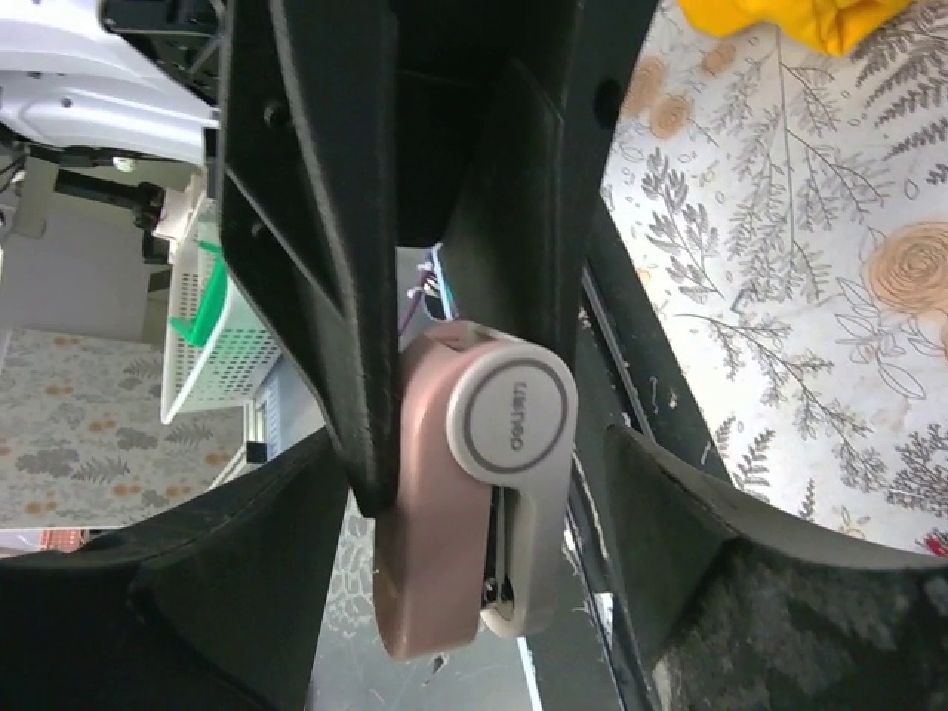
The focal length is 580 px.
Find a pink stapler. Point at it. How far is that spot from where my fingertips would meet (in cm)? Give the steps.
Where the fingertips would meet: at (476, 434), depth ≈ 14.9 cm
Pink stapler: at (468, 541), depth ≈ 10.6 cm
Forward = object depth − fingertip depth = 10.6 − 14.9 = -4.3 cm
Right of the fingertips ≈ -0.1 cm
Down from the fingertips ≈ 1.4 cm
Distance = √(forward² + right² + down²) = √((-4.3)² + (-0.1)² + 1.4²) = 4.5 cm
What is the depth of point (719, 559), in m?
0.076
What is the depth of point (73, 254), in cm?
224.5
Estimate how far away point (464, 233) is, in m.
0.150
